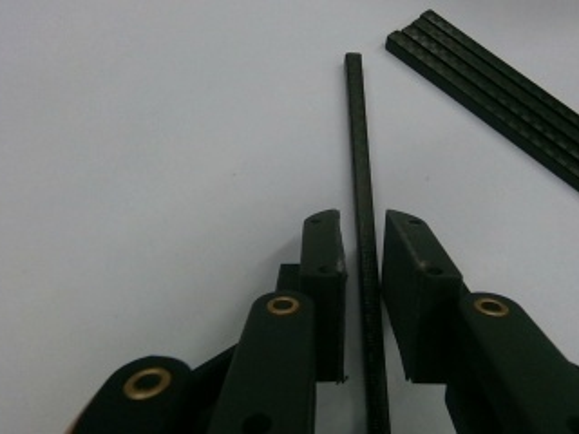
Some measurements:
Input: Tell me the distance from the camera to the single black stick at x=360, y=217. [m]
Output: About 0.117 metres.
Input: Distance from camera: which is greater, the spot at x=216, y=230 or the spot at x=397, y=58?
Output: The spot at x=397, y=58 sits farther back.
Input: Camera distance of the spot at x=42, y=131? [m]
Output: 0.146 metres from the camera.
